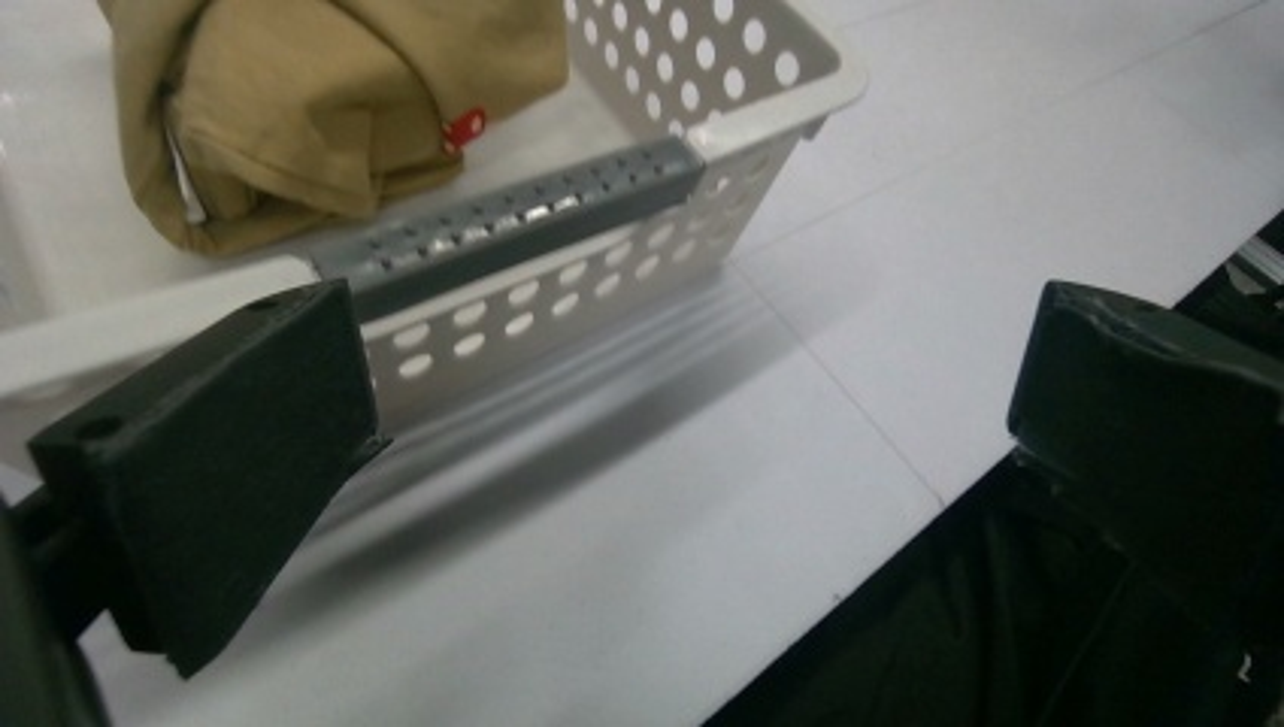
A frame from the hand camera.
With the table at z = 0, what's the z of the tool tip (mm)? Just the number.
88
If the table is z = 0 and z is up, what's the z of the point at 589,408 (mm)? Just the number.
0
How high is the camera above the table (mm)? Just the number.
176
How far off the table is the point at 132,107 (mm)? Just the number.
46
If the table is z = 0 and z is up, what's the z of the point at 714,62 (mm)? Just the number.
54
